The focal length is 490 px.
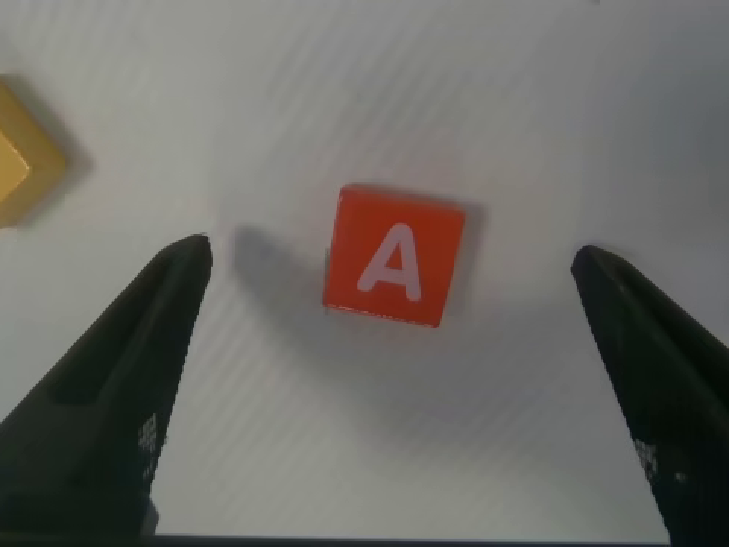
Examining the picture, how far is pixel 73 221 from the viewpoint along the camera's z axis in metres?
0.137

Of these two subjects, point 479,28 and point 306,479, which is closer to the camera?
point 479,28

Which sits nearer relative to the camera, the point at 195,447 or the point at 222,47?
the point at 222,47

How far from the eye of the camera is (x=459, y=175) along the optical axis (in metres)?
0.128

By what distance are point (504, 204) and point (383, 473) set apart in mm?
89

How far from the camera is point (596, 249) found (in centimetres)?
12.3

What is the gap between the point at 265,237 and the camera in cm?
13.5

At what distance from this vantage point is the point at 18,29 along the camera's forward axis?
125 millimetres

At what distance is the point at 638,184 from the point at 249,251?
0.103 m

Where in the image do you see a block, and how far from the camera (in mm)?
(394, 254), 117 mm

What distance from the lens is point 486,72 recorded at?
121 mm

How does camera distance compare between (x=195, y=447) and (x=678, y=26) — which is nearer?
(x=678, y=26)

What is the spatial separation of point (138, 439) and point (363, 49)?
0.100m

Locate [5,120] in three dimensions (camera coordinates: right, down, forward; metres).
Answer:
(-0.089, -0.038, 0.119)

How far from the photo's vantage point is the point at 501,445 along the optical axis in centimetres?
14.7

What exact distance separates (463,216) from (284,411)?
80 mm

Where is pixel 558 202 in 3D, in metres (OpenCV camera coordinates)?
(0.050, -0.018, 0.128)

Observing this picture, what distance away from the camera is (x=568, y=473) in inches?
5.84
